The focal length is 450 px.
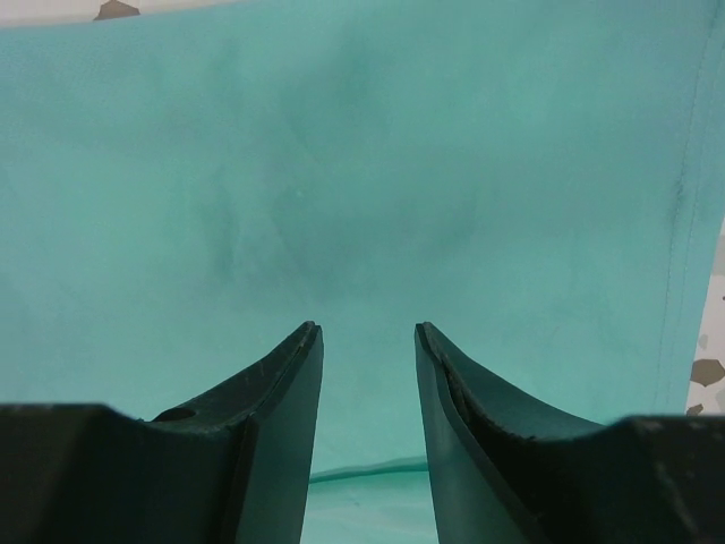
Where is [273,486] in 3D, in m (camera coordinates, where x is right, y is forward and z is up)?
(-0.017, 0.078, -0.037)

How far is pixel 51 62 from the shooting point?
0.527ft

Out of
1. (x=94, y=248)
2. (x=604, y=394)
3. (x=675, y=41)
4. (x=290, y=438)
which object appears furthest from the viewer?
(x=604, y=394)

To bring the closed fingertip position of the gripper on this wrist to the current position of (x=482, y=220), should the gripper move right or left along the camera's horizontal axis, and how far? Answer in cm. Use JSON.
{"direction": "right", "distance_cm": 4.8}

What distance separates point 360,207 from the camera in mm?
185

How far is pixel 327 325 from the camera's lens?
20.5 cm

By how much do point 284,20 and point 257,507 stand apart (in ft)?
0.513

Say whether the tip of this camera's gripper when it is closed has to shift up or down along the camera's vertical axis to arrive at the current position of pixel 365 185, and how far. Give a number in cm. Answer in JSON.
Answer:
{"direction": "up", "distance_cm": 5.6}

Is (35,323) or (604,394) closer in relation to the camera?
(35,323)

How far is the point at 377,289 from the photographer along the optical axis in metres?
0.199

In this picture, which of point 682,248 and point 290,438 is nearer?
point 290,438

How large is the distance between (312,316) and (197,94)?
10.1 cm

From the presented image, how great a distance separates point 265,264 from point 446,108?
3.86 inches

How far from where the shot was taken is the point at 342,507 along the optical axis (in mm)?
248

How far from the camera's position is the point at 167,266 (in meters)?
0.192

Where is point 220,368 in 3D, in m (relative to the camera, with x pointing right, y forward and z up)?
(-0.072, 0.213, -0.043)

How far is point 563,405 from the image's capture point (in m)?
0.227

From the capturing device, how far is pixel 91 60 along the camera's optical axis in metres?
0.161

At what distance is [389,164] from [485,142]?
0.128 ft

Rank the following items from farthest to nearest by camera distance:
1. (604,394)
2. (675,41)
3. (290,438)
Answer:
1. (604,394)
2. (675,41)
3. (290,438)

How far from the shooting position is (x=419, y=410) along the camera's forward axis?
22.5 centimetres

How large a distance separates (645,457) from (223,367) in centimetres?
20.4

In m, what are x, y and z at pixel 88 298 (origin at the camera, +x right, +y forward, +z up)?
(-0.126, 0.197, -0.009)

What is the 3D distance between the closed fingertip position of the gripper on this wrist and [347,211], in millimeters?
59

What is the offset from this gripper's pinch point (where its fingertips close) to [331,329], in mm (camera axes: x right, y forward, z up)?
(-17, 57, -5)

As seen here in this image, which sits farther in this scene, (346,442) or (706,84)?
(346,442)

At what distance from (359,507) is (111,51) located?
0.802ft
